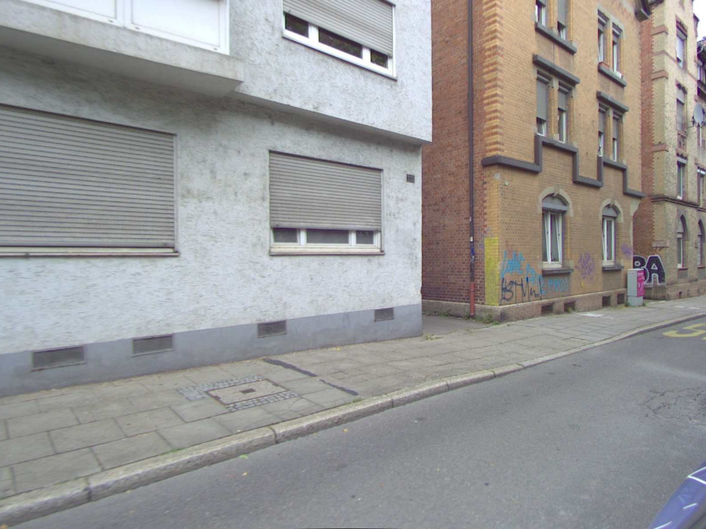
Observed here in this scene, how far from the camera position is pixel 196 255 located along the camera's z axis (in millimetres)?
5929

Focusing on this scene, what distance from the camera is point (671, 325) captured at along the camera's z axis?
38.0 ft

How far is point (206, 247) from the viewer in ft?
19.8

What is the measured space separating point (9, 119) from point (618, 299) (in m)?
17.3

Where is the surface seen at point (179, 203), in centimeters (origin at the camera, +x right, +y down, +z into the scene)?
(-231, -77, 579)

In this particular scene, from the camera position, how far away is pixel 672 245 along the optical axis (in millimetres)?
19811

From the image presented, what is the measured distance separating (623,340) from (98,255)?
9.63 meters

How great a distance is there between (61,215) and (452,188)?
9445 mm

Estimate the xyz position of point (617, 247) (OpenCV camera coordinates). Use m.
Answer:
(9.81, -0.60, 16.29)

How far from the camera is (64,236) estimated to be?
16.3ft

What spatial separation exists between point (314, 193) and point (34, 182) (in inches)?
150

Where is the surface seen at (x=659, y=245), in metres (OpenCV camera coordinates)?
(13.81, -0.82, 19.84)

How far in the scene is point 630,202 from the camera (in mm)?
16486

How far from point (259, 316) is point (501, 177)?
7.36m

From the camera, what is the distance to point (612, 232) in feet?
53.9

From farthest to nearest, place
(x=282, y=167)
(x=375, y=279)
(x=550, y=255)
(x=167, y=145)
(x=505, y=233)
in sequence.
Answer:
(x=550, y=255) → (x=505, y=233) → (x=375, y=279) → (x=282, y=167) → (x=167, y=145)

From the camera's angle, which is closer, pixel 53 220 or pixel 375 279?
pixel 53 220

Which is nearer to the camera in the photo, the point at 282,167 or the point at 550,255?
the point at 282,167

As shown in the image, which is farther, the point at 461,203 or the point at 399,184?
the point at 461,203

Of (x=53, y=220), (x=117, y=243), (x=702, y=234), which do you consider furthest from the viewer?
(x=702, y=234)

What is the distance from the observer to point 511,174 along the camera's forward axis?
1129 cm

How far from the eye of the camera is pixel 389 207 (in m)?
8.39

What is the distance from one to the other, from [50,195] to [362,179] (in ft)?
15.6
